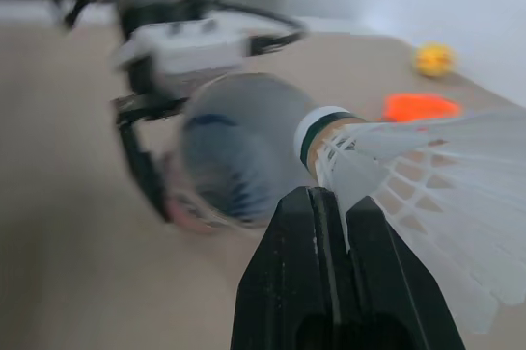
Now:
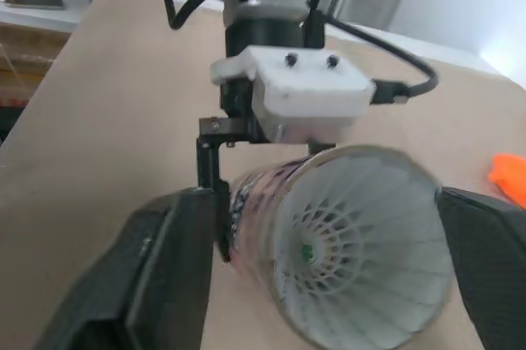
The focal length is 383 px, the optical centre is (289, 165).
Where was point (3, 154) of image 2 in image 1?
out of view
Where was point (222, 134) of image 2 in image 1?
[137, 109]
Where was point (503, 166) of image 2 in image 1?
[392, 104]
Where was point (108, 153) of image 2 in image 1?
[37, 168]
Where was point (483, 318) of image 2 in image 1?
on the gripper
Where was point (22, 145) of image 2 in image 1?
out of view
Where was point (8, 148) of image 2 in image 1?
out of view
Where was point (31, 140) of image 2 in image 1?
out of view
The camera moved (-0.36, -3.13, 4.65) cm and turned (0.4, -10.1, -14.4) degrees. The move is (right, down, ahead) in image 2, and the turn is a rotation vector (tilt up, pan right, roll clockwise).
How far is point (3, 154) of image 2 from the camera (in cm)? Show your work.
Match in image 1: out of view, so can't triangulate
Estimated depth ≈ 27.5 cm
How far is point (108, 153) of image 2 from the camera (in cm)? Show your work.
Match in image 1: (37, 168)
Lens distortion: small
Without the rotation = (37, 168) rotated by (-0.4, 10.1, 14.4) degrees = (130, 121)
Parallax in y = 121 − 153 = -32 px
Pixels from centre = 121 − 165 = -44 px
Depth = (focal length × move down − pixels from centre × move ahead) ÷ parallax = (383 × (-3.13) − (-44) × 4.65) ÷ (-32) = (-1198.79 − (-204.6)) ÷ (-32) = -994.19 ÷ (-32) = 31.1 cm
